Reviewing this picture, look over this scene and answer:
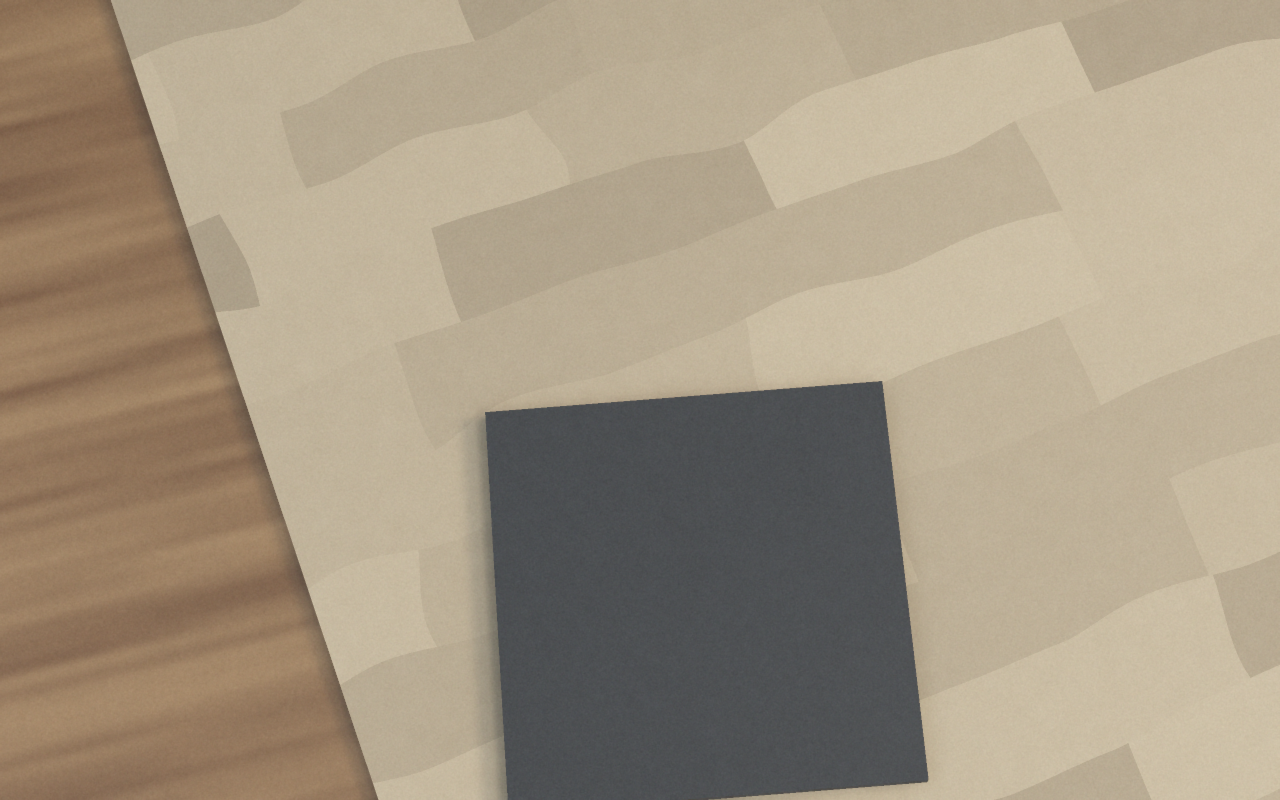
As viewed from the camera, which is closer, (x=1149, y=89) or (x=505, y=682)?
(x=505, y=682)

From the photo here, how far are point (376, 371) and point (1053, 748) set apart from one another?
0.12 m

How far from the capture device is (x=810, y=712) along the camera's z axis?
0.33m

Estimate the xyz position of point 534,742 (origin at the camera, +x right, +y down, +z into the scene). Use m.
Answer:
(-0.016, 0.050, 0.324)

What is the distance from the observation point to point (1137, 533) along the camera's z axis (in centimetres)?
33.5

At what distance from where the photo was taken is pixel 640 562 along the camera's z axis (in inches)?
13.07

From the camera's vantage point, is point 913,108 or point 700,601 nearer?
point 700,601

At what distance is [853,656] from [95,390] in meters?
0.12

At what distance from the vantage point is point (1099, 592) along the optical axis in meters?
0.33

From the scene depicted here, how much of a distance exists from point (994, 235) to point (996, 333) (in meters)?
0.02

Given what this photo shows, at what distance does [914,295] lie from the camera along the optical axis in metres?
0.35

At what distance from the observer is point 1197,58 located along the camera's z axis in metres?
0.36

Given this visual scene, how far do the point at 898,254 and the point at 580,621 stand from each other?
7.8 centimetres

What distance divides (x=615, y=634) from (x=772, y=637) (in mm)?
23

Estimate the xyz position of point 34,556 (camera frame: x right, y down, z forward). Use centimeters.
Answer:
(-9.3, 2.4, 33.8)

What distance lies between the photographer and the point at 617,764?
32.3 cm

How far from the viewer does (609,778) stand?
0.32 meters

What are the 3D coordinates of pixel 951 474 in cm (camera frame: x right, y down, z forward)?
(4.8, 1.1, 33.8)

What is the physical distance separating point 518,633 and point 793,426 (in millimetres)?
53

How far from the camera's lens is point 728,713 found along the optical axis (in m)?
0.33
